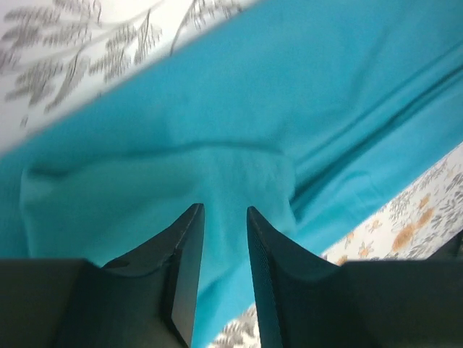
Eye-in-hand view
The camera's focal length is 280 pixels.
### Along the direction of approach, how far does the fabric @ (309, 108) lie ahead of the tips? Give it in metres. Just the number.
0.074

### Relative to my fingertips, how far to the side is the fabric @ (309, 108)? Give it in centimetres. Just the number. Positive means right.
5.7

